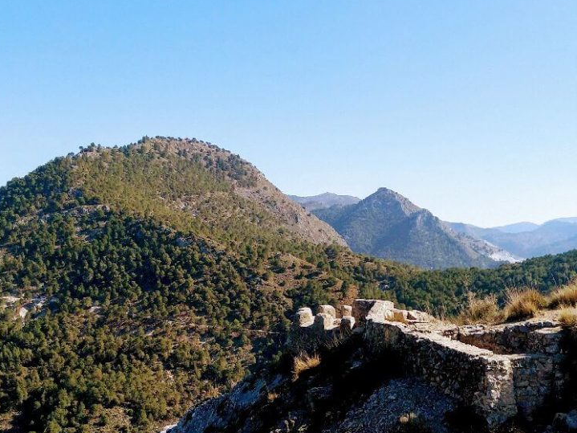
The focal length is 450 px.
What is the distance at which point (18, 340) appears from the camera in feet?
197

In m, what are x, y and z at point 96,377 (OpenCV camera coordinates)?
(-20.75, 17.69, 50.05)

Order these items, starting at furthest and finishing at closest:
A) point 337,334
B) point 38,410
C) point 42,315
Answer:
1. point 42,315
2. point 38,410
3. point 337,334

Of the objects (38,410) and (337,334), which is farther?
(38,410)

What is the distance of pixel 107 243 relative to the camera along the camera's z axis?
79606mm

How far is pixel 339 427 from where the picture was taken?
29.6 feet

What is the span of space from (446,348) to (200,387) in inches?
1795

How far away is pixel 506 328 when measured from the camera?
9.32m

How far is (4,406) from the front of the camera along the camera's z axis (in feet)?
163

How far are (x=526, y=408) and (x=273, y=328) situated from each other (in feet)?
173

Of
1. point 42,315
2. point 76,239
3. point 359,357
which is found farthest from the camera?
point 76,239

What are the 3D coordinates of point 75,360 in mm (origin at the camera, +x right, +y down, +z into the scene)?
(-24712, 17028, 54017)

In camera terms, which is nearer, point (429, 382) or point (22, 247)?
point (429, 382)

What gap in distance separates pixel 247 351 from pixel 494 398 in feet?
165

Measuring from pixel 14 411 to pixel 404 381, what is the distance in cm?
5351

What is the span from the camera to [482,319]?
1192cm

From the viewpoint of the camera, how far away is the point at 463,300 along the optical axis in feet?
181

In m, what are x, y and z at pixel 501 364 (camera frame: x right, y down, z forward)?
(3.87, 2.70, 7.80)

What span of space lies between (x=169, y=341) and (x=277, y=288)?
56.2 feet

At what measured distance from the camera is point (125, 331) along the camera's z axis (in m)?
61.0

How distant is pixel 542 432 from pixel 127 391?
1868 inches

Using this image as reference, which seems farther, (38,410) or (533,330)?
(38,410)

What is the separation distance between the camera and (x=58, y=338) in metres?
59.5
